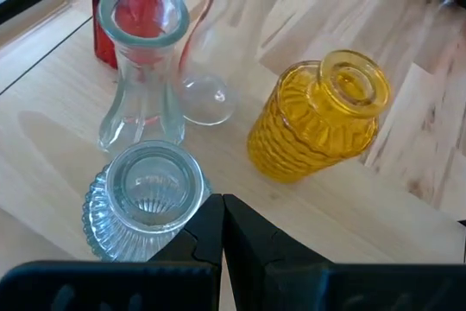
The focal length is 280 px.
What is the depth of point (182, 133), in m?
0.236
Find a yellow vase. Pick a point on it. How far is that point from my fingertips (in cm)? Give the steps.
Where the fingertips would meet: pixel (225, 207), depth ≈ 11.0 cm
Yellow vase: pixel (315, 128), depth ≈ 16.7 cm
Forward = object depth − fingertip depth = 16.7 − 11.0 = 5.7 cm
Right of the fingertips ≈ 6.0 cm
Down from the fingertips ≈ -3.7 cm
Total distance = √(forward² + right² + down²) = √(5.7² + 6.0² + (-3.7)²) = 9.1 cm
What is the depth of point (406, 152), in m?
0.334
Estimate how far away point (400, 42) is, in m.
0.412
